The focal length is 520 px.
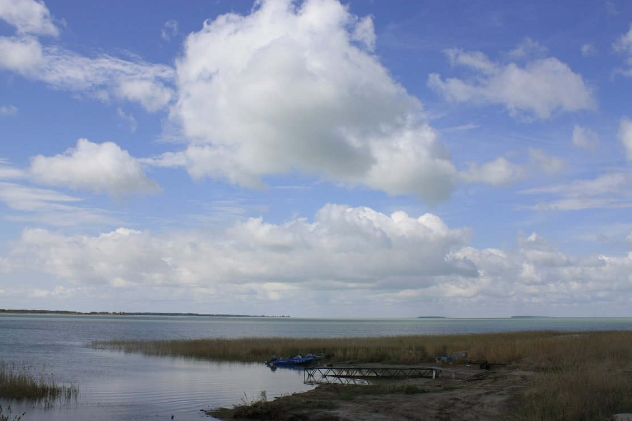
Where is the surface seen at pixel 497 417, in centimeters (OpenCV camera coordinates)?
(525, 598, 1516)

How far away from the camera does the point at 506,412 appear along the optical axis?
15.7 meters

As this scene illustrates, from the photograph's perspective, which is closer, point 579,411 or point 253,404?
point 579,411

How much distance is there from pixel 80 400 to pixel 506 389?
17.0 m

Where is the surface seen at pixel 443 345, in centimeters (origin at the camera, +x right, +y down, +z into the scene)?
(916, 972, 3766)

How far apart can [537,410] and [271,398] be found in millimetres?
11415

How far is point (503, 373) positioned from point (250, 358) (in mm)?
21296

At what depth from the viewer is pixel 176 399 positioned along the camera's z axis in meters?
22.5

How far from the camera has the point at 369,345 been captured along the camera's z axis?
42059mm

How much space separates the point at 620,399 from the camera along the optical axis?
1473 cm

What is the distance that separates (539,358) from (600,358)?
293 centimetres

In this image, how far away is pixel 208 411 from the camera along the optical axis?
19.4 meters

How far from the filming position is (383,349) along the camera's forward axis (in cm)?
3882

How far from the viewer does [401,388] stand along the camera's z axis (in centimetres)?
2049

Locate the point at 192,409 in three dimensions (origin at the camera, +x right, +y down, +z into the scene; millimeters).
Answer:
(-4698, 7612, 20214)

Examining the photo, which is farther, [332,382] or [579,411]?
[332,382]

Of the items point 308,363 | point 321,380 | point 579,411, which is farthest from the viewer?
point 308,363

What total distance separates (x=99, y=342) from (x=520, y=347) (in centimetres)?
4281

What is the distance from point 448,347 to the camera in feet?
122

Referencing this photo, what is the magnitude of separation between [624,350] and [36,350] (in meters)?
46.5

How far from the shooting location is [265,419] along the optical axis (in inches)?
679

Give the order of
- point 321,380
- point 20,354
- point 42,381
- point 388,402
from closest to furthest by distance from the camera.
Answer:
point 388,402
point 42,381
point 321,380
point 20,354
